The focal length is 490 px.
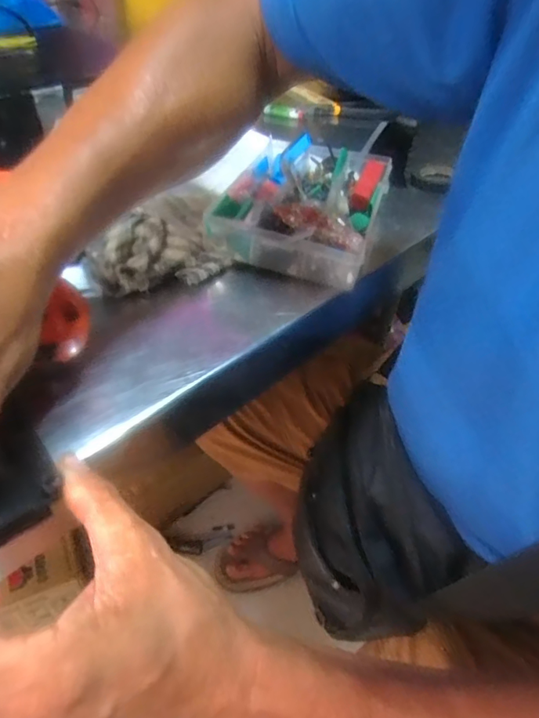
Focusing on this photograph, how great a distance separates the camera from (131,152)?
232 mm

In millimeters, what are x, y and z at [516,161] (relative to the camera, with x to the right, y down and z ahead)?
(121, -97, 240)

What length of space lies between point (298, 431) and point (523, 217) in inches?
14.85

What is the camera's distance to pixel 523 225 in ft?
0.800

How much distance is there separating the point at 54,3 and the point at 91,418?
123.3 centimetres

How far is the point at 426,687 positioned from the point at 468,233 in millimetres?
232

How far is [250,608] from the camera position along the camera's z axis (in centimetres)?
93.0

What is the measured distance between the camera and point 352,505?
399mm

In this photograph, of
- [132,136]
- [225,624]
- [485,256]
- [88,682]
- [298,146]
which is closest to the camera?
[88,682]

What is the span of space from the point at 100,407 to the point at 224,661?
14.9 centimetres

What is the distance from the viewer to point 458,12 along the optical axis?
0.226 m

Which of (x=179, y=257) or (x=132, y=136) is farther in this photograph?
(x=179, y=257)

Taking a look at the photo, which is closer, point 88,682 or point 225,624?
point 88,682

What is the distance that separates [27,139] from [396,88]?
372 millimetres

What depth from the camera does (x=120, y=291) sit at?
0.355 meters

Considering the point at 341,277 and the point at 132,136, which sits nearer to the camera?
the point at 132,136

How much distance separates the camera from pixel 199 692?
192 millimetres

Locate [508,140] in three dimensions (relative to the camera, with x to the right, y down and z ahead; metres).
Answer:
(0.118, -0.108, 0.241)

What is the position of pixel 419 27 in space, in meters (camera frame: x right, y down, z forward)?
(0.073, -0.162, 0.237)

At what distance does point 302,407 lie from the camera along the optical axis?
22.56 inches

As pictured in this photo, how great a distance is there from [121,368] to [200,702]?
0.605 feet

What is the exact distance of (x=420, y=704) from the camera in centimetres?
21.7

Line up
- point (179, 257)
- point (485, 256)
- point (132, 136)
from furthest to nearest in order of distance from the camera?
1. point (179, 257)
2. point (485, 256)
3. point (132, 136)
